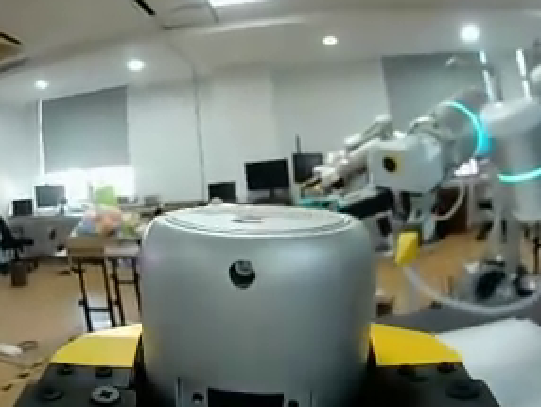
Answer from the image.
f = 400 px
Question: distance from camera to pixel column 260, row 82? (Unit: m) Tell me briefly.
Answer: Roughly 4.87 m from the viewpoint.

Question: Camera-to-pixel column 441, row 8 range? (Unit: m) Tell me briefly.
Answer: I'd say 3.63 m.

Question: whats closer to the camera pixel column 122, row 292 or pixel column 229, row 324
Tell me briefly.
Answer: Pixel column 229, row 324 is closer to the camera.

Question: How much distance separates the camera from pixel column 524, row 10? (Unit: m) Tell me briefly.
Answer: Looks like 3.54 m.

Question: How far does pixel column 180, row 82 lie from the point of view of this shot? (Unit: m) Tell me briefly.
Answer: 4.85 m or so.

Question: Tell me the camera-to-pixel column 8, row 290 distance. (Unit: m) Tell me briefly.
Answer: The depth is 3.68 m.

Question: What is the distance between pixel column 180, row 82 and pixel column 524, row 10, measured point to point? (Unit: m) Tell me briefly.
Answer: Approximately 4.36 m.

